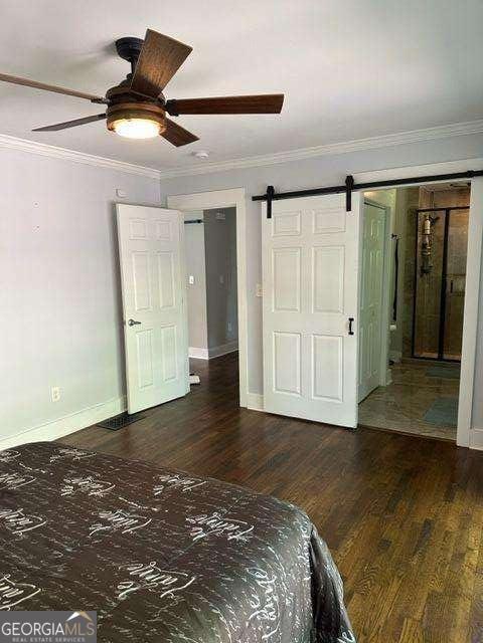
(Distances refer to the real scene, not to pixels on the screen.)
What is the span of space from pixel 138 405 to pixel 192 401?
668mm

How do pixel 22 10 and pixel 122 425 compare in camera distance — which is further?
pixel 122 425

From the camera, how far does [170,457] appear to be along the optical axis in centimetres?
346

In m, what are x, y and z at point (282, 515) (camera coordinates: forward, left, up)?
(1.51, -0.14, -0.66)

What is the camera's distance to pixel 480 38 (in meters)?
1.98

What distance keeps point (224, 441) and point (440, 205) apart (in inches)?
193

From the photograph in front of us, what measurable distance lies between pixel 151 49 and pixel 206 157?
2.65m

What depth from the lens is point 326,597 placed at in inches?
60.2

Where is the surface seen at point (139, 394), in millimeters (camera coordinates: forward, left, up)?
(4430, 1014, -724)

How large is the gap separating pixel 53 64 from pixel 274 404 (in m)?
3.26

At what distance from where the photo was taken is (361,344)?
4.55 m

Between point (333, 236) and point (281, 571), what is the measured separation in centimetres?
301

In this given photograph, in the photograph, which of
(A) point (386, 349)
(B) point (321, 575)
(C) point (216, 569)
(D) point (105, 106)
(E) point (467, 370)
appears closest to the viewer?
(C) point (216, 569)

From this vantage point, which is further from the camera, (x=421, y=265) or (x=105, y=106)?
(x=421, y=265)

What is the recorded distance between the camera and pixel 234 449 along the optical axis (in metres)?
3.61

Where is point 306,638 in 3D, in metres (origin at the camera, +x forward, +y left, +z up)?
(1.48, -0.21, -1.05)

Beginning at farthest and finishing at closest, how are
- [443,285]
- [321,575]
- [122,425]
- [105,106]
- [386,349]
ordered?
[443,285] → [386,349] → [122,425] → [105,106] → [321,575]

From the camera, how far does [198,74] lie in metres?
2.33

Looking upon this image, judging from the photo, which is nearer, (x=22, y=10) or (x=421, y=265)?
(x=22, y=10)

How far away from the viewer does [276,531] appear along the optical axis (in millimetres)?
1425

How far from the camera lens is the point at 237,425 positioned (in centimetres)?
415

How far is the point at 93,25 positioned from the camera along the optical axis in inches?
72.1

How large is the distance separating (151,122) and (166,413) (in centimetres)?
314
